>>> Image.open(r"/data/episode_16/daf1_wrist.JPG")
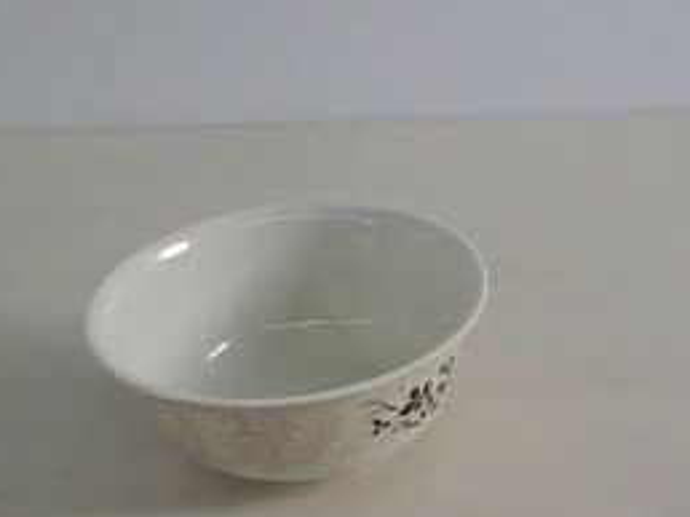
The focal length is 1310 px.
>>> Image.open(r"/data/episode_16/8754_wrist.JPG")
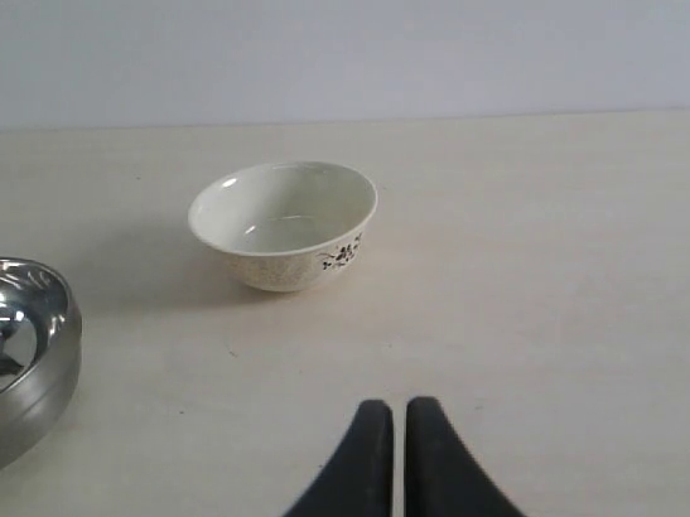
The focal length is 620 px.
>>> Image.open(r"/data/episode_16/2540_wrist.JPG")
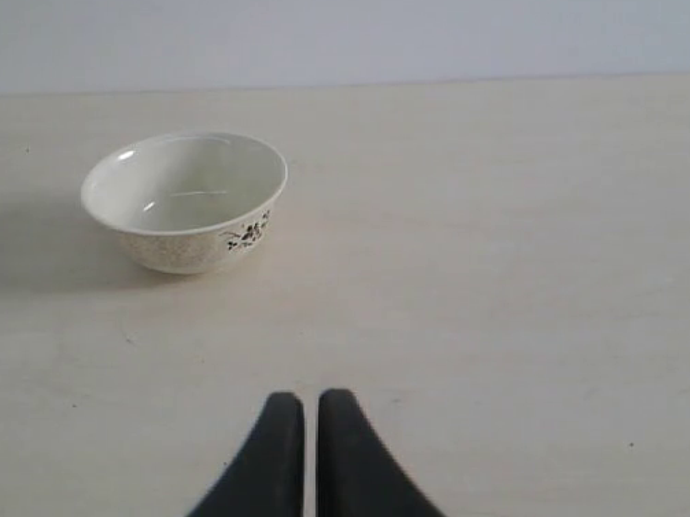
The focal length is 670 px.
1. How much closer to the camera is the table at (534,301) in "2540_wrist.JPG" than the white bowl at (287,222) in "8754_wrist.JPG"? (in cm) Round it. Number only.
7
